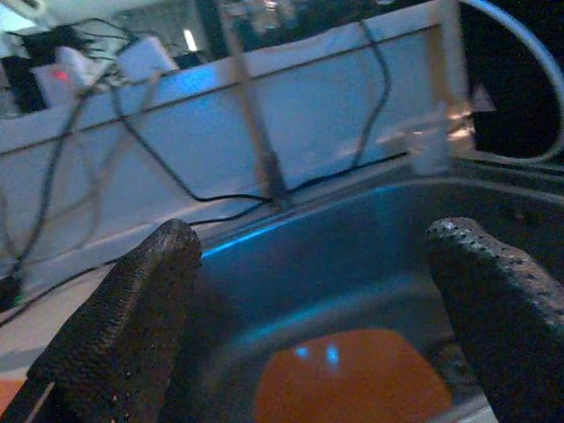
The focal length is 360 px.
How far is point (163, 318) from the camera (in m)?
0.08
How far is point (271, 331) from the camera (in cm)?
54.4
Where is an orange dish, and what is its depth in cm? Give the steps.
Location: (352, 379)
Opposite edges: (262, 375), (439, 375)
Span in the image = 439 - 262 = 177 px
Actual span ~ 19.4 cm
Distance = focal length * actual span / span in the image = 360 * 19.4 / 177 = 39.5 cm
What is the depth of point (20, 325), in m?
0.45
